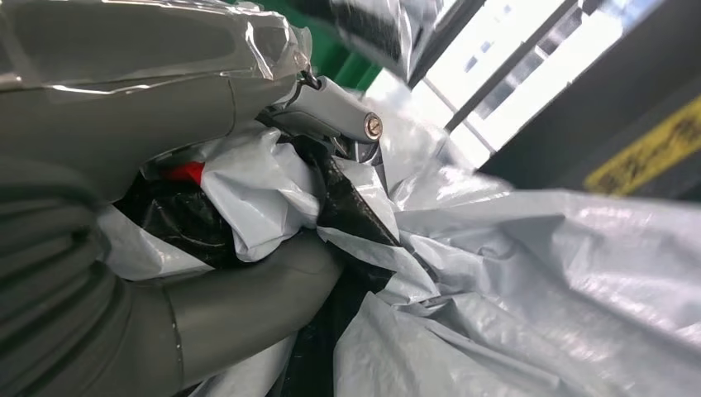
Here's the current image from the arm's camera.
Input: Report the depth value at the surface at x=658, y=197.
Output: About 0.195 m from the camera.
